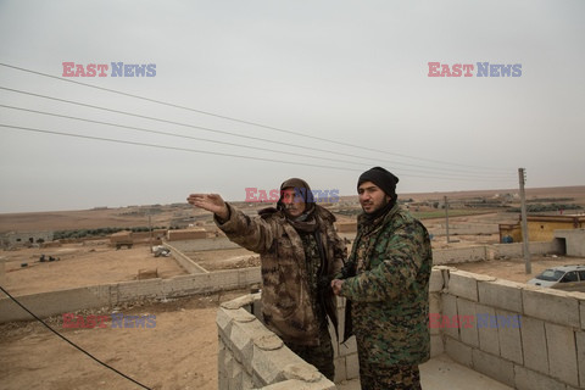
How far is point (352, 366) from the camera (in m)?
3.864
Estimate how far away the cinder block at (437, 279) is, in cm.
435.5
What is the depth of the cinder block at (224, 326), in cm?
305.5
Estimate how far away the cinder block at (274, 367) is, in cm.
208.2
